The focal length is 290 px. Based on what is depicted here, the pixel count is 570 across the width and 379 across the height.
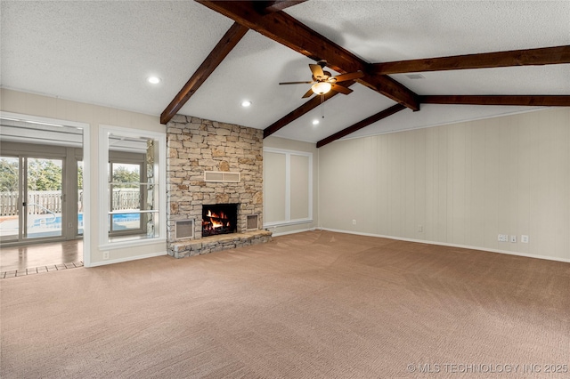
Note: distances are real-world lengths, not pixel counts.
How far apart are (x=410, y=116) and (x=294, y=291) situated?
5089 millimetres

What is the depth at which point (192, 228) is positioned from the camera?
228 inches

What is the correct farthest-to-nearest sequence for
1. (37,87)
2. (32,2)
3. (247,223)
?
(247,223)
(37,87)
(32,2)

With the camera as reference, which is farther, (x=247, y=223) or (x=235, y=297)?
(x=247, y=223)

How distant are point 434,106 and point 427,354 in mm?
5396

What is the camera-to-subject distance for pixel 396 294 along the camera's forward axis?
3.50m

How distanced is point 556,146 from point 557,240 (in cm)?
165

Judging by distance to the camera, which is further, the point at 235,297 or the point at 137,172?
the point at 137,172

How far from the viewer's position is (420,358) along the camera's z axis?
2197mm

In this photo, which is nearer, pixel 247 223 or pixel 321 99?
pixel 321 99

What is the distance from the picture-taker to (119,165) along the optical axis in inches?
297

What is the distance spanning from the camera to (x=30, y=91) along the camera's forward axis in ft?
13.6

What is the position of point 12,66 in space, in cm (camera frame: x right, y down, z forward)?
(-341, -154, 361)

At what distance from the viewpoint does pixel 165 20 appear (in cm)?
323

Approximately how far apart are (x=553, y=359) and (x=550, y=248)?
395cm

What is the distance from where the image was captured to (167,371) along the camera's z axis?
2047mm

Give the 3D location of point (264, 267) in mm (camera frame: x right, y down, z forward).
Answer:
(-337, 1254, 4641)

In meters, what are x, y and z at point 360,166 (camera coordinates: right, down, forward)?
(2.01, -0.61, 7.72)

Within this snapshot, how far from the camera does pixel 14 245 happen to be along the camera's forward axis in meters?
6.45

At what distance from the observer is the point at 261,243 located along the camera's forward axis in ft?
21.5

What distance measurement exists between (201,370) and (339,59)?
3.88m

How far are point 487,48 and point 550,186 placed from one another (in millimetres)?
3267

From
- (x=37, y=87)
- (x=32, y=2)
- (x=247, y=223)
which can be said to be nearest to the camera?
(x=32, y=2)
